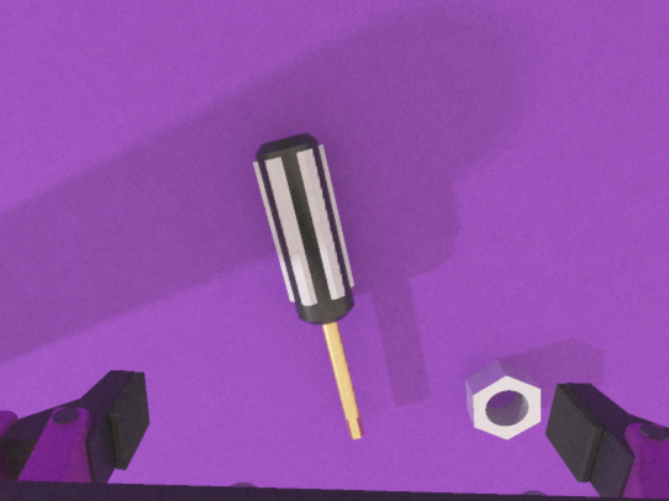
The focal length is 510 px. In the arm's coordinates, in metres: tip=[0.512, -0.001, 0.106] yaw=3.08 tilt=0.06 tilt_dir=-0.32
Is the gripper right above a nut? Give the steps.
Nut: at (509, 414)
Going straight down, the gripper lands at: (347, 296)
Gap right in the picture ~ 0.069 m
Gap up in the picture ~ -0.054 m
Picture right, in the arm's axes = (cos(yaw), sin(yaw)) = (cos(3.08), sin(3.08)) = (-0.998, 0.062)
Picture up, in the arm's axes = (-sin(yaw), cos(yaw)) = (-0.062, -0.998)
Move = gap right * picture right + gap up * picture up = 0.069 * (-0.998, 0.062) + (-0.054) * (-0.062, -0.998) = (-0.066, 0.058) m
New position = tip + move = (0.512, -0.001) + (-0.066, 0.058) = (0.446, 0.057) m
Length of the move = sqrt((-0.066)**2 + 0.058**2) = 0.088 m
Lined up (within 0.02 m)? 0.088 >= 0.02, so no
